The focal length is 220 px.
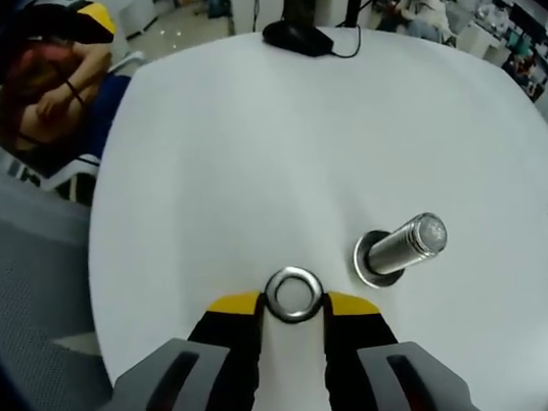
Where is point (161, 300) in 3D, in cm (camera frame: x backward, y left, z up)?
(-12.6, 7.9, -6.6)

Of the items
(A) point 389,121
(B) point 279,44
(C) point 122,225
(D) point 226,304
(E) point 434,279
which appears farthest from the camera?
(B) point 279,44

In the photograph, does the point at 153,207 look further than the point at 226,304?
Yes

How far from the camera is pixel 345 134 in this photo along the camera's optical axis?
174 mm

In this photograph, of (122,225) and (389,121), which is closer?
(122,225)

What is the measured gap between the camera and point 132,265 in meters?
0.137

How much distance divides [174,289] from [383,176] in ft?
0.579

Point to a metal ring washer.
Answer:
[294, 294]

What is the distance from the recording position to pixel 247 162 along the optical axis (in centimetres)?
16.7

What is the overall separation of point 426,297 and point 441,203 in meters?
0.078

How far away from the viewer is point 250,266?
0.134 metres

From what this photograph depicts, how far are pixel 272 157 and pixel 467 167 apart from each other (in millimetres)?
201

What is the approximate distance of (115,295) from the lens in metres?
0.127

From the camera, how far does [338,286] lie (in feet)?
0.409

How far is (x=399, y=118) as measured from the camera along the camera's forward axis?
18.2 cm

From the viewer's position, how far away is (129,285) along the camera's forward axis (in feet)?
0.427

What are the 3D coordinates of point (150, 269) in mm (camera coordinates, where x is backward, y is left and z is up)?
(-135, 90, -47)

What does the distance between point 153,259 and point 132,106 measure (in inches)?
8.25
